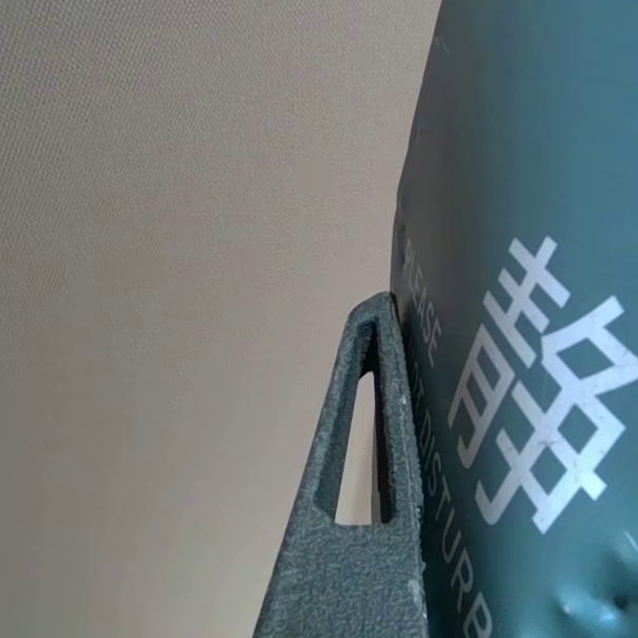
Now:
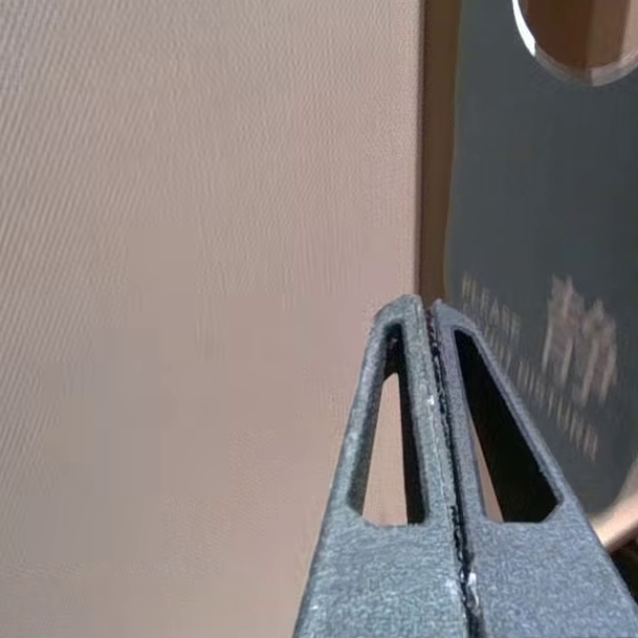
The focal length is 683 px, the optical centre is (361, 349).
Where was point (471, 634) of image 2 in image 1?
on the gripper
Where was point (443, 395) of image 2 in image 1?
on the gripper
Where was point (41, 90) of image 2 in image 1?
out of view
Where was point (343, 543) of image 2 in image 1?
on the gripper
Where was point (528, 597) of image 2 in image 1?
on the gripper
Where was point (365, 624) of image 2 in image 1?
on the gripper
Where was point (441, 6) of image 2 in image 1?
out of view
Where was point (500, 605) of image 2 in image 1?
on the gripper
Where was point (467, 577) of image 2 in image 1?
on the gripper
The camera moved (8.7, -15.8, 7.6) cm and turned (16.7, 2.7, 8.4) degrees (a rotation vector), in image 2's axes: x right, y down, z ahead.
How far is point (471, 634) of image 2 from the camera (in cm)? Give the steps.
In image 1: it moves with the camera, so can't triangulate
Depth by eye ≈ 7.1 cm
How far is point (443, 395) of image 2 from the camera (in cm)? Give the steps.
In image 1: it moves with the camera, so can't triangulate
Depth by eye ≈ 10.1 cm
